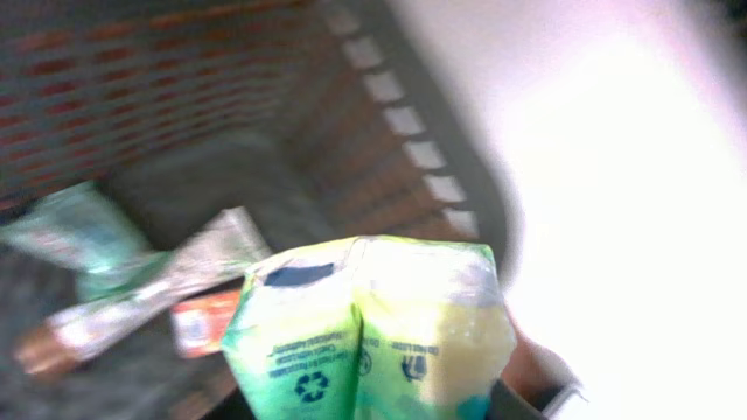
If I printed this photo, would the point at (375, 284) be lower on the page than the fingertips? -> no
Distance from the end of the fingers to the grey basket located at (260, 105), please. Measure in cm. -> 39.1 centimetres
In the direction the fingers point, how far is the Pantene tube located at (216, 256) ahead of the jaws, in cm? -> 25.5 centimetres
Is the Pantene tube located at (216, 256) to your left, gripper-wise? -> yes
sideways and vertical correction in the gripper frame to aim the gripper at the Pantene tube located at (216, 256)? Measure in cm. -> 16.1 centimetres left, then 13.9 centimetres down
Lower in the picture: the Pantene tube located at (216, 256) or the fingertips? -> the fingertips
